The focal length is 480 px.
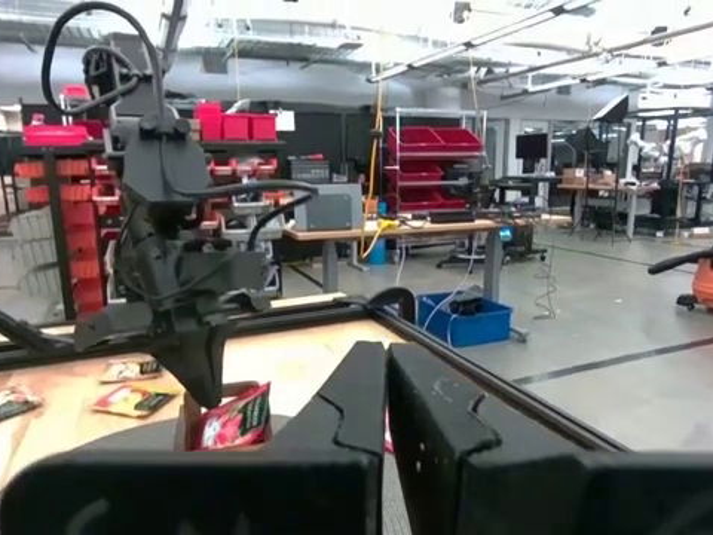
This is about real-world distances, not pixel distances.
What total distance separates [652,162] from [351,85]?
3.289 meters

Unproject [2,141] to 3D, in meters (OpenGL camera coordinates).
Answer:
(-3.468, 1.228, -4.531)

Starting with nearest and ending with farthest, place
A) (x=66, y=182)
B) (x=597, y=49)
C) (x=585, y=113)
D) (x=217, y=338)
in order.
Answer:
1. (x=217, y=338)
2. (x=66, y=182)
3. (x=597, y=49)
4. (x=585, y=113)

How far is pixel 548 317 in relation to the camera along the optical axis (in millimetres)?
3234

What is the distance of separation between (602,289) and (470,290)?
55.35 inches

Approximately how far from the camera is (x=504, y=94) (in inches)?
209.15

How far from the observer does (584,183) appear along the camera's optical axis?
5.063 m

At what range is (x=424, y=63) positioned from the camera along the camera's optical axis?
500.5cm

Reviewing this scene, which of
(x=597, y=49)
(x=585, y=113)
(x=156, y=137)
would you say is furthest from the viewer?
(x=585, y=113)

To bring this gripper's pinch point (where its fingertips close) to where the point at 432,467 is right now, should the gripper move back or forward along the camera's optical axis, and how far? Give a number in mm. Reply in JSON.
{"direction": "back", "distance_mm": 38}

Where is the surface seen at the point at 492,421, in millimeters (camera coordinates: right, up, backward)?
(19, -21, -67)

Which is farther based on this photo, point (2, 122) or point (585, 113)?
point (585, 113)

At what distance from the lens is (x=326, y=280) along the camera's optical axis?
265.1cm

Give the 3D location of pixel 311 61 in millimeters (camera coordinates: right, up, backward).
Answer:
(-478, 2144, -5003)

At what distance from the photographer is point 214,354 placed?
0.413 meters

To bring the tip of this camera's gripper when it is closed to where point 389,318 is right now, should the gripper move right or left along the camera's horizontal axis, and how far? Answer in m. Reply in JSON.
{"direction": "right", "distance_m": 0.048}

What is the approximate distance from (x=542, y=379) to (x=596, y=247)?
11.662ft

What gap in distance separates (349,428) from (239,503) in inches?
1.17

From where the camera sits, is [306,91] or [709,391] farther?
[306,91]

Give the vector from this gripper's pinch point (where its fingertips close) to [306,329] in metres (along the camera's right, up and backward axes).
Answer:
(-0.087, -0.081, -0.670)

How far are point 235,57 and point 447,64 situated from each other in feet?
7.329

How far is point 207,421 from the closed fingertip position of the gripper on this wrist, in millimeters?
348

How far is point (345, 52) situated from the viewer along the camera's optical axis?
15.993 feet

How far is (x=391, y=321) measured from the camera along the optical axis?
780 millimetres

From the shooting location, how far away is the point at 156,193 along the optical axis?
0.348 meters

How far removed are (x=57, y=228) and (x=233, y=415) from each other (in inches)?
89.59
